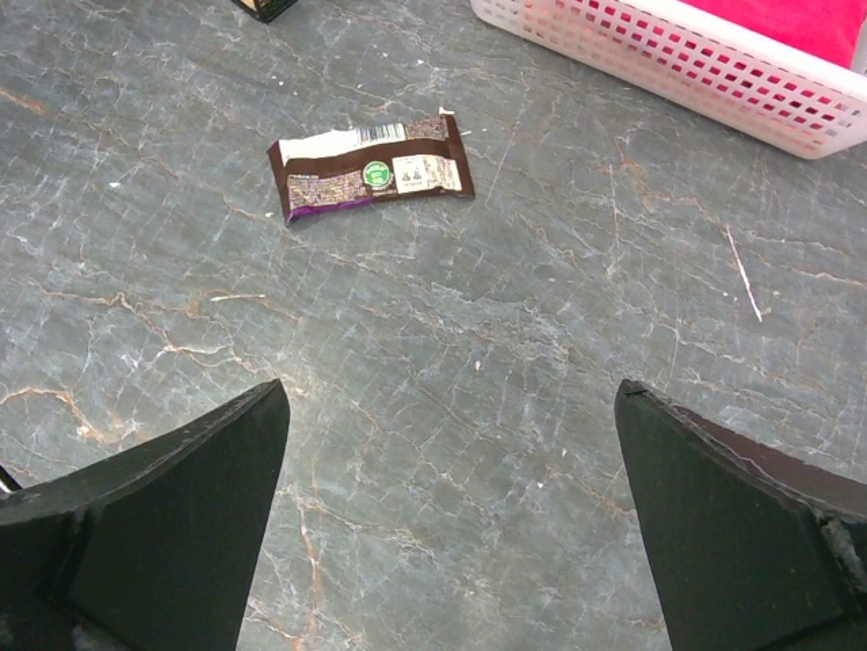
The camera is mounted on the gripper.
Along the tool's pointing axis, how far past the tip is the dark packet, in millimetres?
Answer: 234 millimeters
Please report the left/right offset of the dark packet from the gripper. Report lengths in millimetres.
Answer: 65 millimeters left
